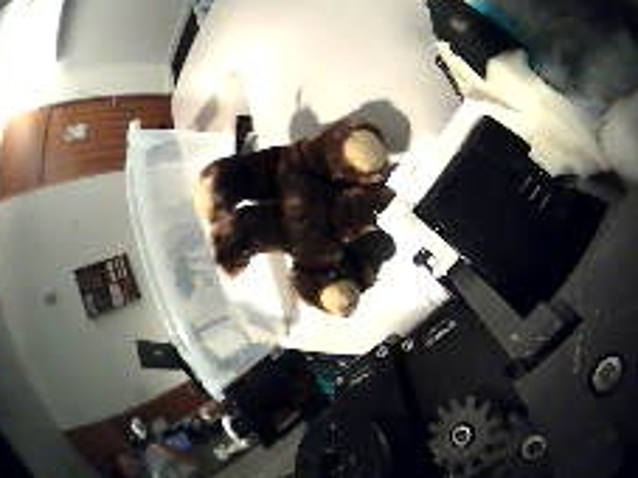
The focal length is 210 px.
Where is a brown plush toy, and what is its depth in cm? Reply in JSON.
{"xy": [304, 198], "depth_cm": 18.0}
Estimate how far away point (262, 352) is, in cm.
32.5
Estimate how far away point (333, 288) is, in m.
0.176
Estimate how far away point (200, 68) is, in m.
0.419
